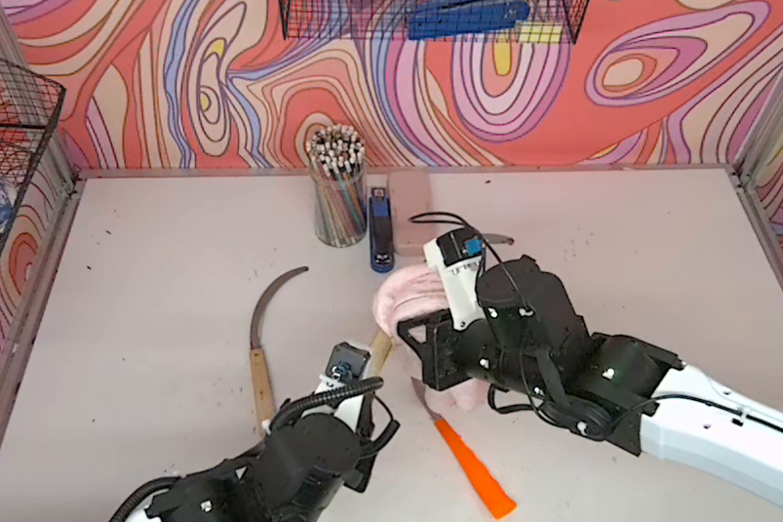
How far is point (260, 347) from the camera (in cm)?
100.3
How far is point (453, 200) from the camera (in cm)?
119.3
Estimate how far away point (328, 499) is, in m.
0.567
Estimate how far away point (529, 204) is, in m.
1.184
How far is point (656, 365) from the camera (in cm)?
56.0
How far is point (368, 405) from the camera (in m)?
0.719
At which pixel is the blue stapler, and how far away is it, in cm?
(380, 207), 114.0 cm
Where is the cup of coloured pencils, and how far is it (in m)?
(339, 202), 1.051 m
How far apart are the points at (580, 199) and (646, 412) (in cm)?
71.3
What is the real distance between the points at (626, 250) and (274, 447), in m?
0.755
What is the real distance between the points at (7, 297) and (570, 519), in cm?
86.1
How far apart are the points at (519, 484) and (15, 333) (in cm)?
76.4
